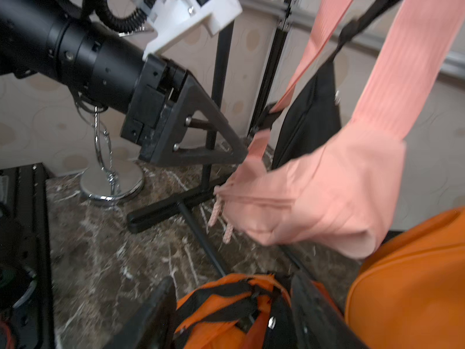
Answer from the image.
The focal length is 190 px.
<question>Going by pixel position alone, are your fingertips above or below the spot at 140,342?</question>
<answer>The fingertips appear above the spot at 140,342 in the shot.</answer>
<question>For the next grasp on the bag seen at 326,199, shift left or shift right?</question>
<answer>Pretty sure it's right.</answer>
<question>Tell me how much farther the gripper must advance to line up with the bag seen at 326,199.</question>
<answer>84 millimeters ahead.</answer>
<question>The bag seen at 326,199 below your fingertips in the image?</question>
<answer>No.</answer>
